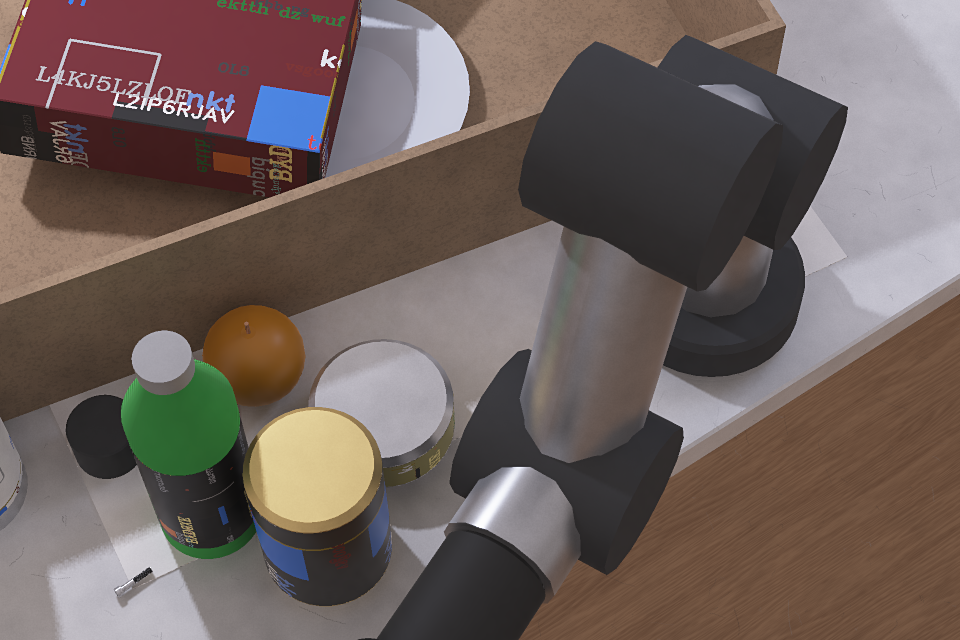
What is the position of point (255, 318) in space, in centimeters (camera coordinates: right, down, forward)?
(-13.2, -0.1, 112.0)

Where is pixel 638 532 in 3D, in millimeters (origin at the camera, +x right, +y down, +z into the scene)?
(86, 115, 1032)

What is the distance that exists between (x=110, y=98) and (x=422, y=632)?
1.367 feet

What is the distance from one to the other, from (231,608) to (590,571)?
2.667 ft

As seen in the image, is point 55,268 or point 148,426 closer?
point 148,426

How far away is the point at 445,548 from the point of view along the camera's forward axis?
3.180 feet

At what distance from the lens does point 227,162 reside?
3.859 ft

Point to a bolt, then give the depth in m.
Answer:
(131, 582), 1.090 m

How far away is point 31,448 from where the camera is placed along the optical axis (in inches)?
44.93

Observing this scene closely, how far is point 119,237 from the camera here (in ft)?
3.98

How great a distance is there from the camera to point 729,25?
120.9 cm

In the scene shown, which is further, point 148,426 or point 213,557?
point 213,557

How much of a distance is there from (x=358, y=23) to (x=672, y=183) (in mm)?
464

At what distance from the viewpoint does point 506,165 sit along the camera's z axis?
1.14m

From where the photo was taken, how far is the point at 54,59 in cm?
117.6

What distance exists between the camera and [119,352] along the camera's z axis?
1.14 metres

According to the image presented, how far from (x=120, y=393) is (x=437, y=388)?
19.7cm

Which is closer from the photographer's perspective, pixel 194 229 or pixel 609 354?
pixel 609 354

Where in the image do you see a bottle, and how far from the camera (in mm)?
(188, 447), 988 mm
